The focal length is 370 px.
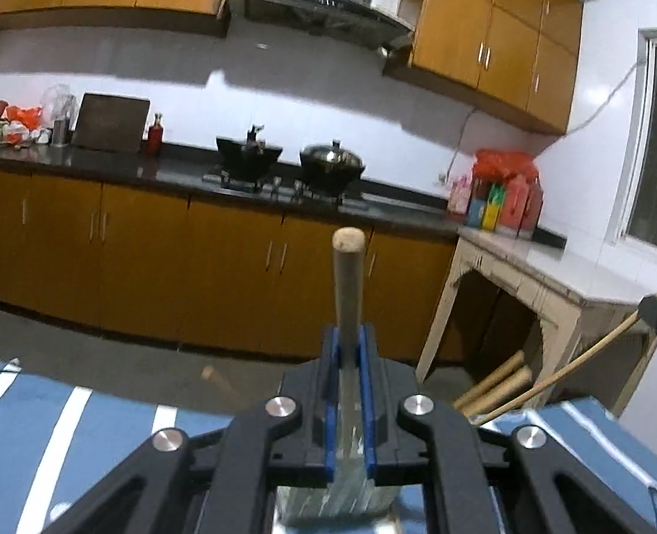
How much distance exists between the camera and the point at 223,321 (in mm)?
1562

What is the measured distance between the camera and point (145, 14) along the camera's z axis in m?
1.249

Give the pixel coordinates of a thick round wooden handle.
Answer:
(348, 274)

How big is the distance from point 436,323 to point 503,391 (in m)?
1.446

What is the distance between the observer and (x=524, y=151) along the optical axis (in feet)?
7.116

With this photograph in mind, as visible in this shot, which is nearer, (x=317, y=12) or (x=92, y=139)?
(x=317, y=12)

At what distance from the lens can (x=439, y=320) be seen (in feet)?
5.453

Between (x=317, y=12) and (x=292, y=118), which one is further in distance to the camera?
(x=292, y=118)

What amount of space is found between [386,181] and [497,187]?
2.301 ft

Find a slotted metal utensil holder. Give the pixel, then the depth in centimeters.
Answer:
(338,502), 33.0 centimeters

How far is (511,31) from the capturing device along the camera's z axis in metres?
1.500

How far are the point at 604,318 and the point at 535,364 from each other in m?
1.152

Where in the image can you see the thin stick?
[581,357]

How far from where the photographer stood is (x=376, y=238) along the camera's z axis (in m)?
1.553

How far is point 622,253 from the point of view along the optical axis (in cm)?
140.5

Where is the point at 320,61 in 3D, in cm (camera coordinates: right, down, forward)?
(-5.4, -110.6, 175.4)

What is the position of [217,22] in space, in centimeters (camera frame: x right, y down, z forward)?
(-53.5, -111.9, 136.0)

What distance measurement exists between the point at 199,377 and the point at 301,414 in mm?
1554

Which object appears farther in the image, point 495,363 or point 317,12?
point 495,363

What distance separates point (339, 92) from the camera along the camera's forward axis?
183.5cm
